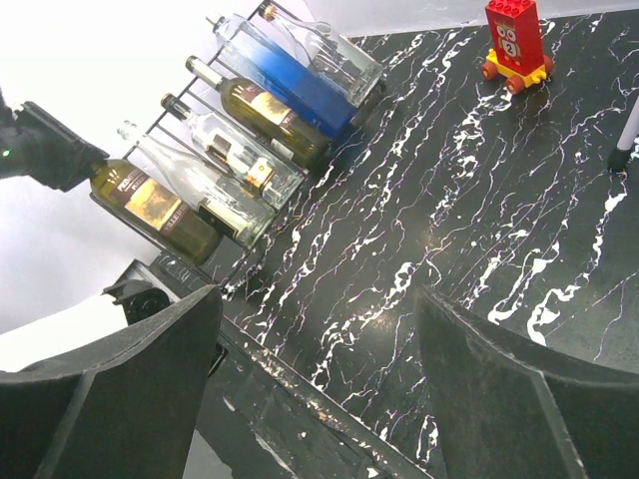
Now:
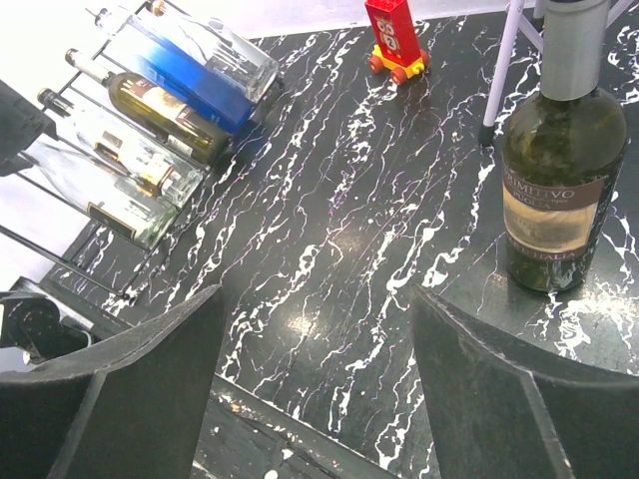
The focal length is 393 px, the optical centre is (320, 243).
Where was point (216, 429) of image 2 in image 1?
[303, 434]
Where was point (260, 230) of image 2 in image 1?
[355, 240]
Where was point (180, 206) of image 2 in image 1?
[278, 208]
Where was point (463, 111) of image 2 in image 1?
[591, 128]
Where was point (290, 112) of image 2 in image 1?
[391, 118]
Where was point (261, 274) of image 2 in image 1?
[354, 286]
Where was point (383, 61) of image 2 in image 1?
[499, 67]
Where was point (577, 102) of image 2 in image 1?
out of view
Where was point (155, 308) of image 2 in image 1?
[250, 306]
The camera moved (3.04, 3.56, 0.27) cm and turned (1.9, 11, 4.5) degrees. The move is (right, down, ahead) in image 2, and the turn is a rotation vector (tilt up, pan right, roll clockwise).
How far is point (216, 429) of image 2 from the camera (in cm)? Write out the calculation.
In image 1: (303, 434)
Lens distortion: small
Without the rotation = (303, 434) rotated by (-1.9, -11, -4.5) degrees = (241, 459)
Shift in y = 459 - 429 = 30 px
Pixels from centre = 459 - 243 = 216 px
Depth = (focal length × move down - pixels from centre × move ahead) / shift = (393 × 3.56 - 216 × 0.27) / 30 = (1399.08 - 58.32) / 30 = 1340.76 / 30 = 44.7 cm
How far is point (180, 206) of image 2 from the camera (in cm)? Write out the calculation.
In image 1: (278, 208)
Lens distortion: small
Without the rotation = (278, 208) rotated by (-1.9, -11, -4.5) degrees = (197, 227)
Shift in y = 227 - 206 = 21 px
Pixels from centre = 227 - 243 = -16 px
Depth = (focal length × move down - pixels from centre × move ahead) / shift = (393 × 3.56 - (-16) × 0.27) / 21 = (1399.08 - (-4.32)) / 21 = 1403.4 / 21 = 66.8 cm
